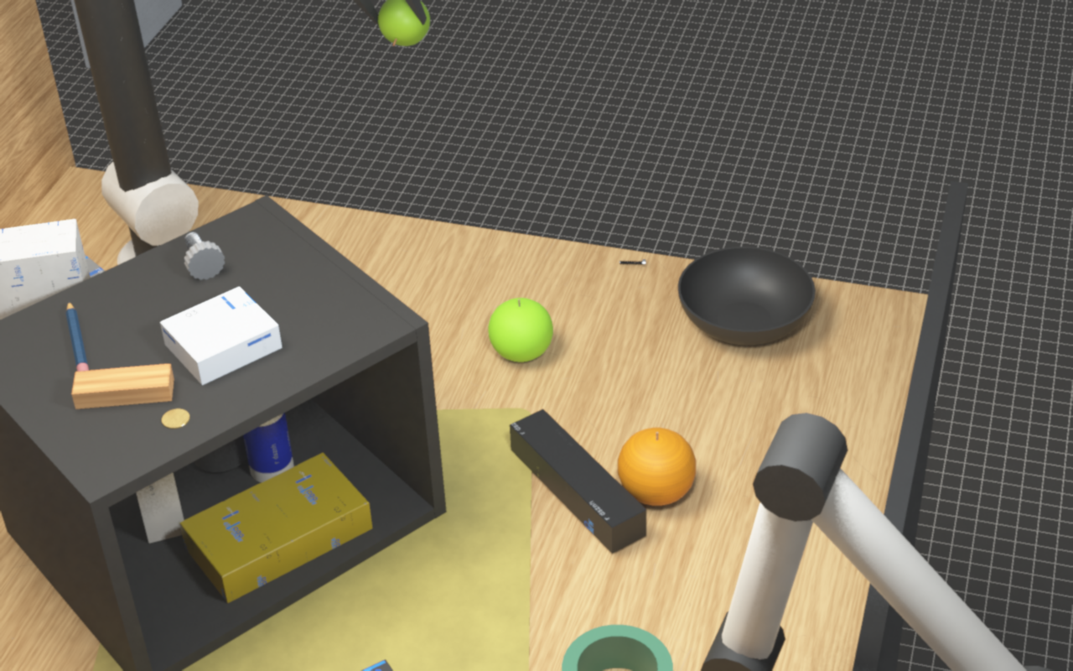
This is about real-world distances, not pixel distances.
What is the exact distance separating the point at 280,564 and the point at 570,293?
559mm

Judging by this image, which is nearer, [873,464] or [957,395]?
[873,464]

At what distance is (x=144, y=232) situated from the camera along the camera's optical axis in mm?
2121

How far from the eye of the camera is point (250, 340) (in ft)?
5.482

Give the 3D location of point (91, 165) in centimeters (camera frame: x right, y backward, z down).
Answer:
(-96.9, -386.1, -37.0)

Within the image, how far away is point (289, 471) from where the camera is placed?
1868 mm

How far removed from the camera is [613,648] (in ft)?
5.596

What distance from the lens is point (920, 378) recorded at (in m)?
1.791

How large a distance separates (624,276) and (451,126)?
180.2 cm

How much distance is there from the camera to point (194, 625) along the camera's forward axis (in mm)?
1762

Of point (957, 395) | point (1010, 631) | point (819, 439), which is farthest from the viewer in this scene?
point (957, 395)

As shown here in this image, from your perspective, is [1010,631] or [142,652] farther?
[1010,631]

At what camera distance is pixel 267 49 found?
13.827 ft

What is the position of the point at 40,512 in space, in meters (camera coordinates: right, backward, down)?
(-0.481, -1.719, 0.171)

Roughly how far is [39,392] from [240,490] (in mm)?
305

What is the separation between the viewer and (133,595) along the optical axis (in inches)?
70.71

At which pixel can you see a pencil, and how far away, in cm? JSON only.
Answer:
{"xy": [76, 339], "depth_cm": 170.7}

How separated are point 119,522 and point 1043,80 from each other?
275.0 cm
